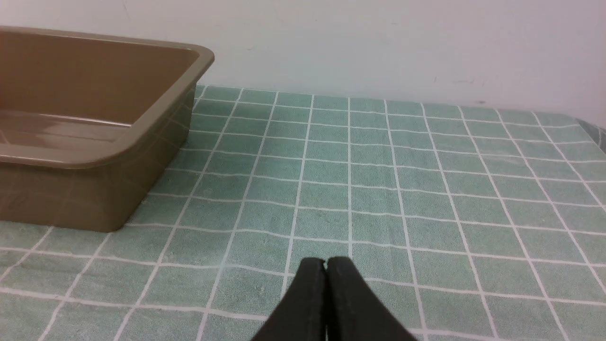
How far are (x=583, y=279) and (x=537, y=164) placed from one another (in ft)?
0.519

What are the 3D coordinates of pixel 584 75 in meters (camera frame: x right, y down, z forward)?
(0.357, -0.126, 0.544)

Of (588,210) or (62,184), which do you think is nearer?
(62,184)

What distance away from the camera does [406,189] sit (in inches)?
15.86

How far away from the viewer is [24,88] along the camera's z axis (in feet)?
1.507

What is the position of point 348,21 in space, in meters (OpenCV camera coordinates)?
(0.055, -0.186, 0.523)

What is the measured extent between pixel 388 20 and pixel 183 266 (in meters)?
0.378

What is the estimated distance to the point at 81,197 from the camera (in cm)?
30.2

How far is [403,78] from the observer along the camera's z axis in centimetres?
56.4

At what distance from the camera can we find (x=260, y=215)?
36.3 centimetres

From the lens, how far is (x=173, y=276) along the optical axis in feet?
1.005

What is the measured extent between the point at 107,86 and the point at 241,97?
0.515 feet

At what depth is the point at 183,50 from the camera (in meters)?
0.423

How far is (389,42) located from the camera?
0.536 meters

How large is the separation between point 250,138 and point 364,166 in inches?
4.98

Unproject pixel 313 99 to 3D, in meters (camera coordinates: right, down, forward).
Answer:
(0.013, -0.096, 0.549)

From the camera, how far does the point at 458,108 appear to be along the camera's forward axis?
1.808ft

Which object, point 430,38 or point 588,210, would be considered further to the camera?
point 430,38

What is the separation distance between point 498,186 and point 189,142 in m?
0.312

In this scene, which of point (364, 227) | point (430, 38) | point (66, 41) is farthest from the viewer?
point (430, 38)

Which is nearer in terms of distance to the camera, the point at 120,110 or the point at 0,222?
the point at 0,222

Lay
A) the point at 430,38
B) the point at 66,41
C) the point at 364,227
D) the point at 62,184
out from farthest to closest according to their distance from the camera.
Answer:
the point at 430,38, the point at 66,41, the point at 364,227, the point at 62,184

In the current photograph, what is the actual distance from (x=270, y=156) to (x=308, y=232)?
11.5 cm
